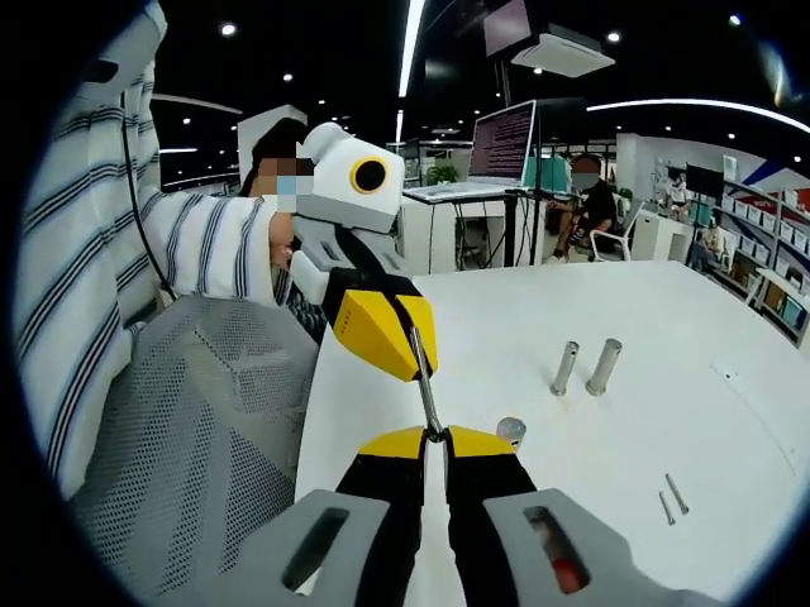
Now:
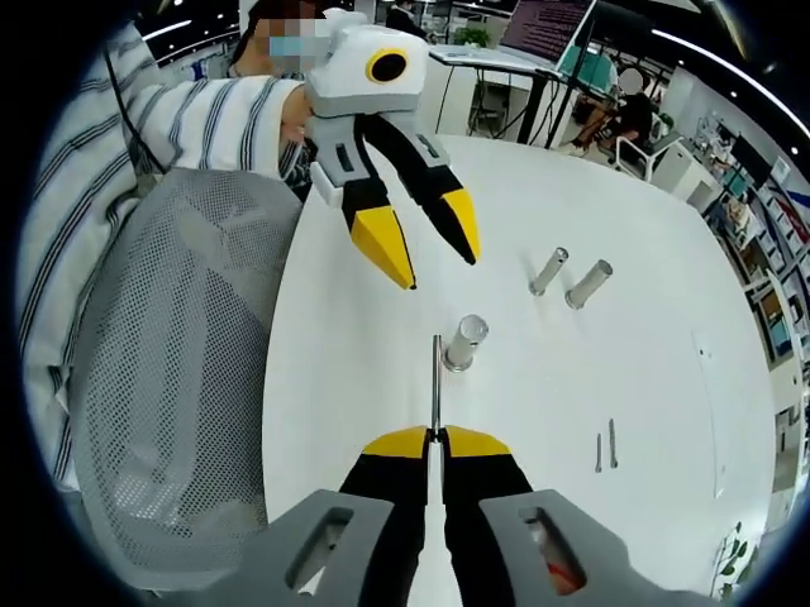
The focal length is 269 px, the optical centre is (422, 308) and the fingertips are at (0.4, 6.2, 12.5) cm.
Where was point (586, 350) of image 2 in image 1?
[620, 425]
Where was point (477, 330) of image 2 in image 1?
[515, 429]
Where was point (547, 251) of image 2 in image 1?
[557, 353]
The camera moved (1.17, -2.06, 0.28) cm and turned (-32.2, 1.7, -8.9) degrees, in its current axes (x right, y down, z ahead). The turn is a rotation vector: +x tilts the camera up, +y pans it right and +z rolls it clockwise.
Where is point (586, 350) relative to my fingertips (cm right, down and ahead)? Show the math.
Match in image 1: (620, 425)
Lens distortion: too large to triangulate
Estimated depth: about 23.4 cm
Right of the camera: about 16.7 cm
Down from the camera: about 4.3 cm
From the fingertips = (right, down, depth) - fingertips = (16.7, 4.3, 23.4) - (0.4, 6.2, 12.5) = (16.3, -1.9, 10.9) cm
Would the fingertips close on that exact spot? no
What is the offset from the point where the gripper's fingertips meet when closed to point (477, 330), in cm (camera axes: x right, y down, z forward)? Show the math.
Match in image 1: (515, 429)
Lens distortion: too large to triangulate
Estimated depth: about 16.7 cm
Right of the camera = (x - centre x) * depth / focal length = (477 - 422) * 16.7 / 269 = 3.4 cm
Down from the camera = (y - centre y) * depth / focal length = (330 - 308) * 16.7 / 269 = 1.4 cm
From the fingertips = (right, down, depth) - fingertips = (3.4, 1.4, 16.7) - (0.4, 6.2, 12.5) = (3.0, -4.8, 4.2) cm
Would the fingertips close on that exact spot? no
